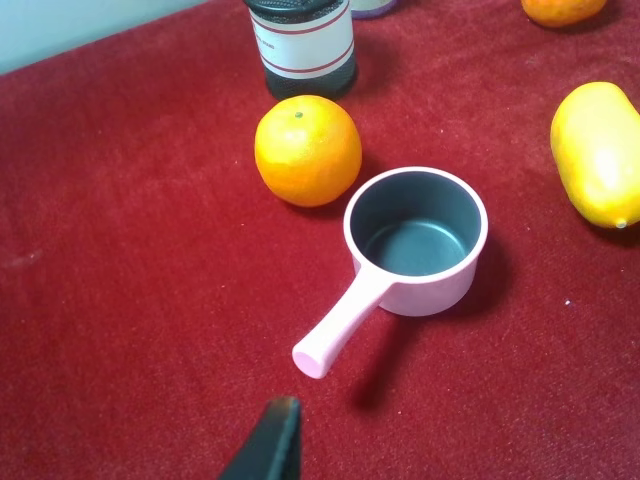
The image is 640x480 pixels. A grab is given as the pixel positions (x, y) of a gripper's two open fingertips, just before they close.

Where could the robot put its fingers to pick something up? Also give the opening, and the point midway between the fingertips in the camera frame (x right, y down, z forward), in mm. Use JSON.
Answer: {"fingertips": [[334, 238], [455, 313]], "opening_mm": 90, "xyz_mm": [41, 19, 371]}

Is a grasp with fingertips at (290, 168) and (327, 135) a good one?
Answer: No

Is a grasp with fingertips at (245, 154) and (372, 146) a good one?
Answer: Yes

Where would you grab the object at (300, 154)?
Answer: [[243, 164], [374, 142]]

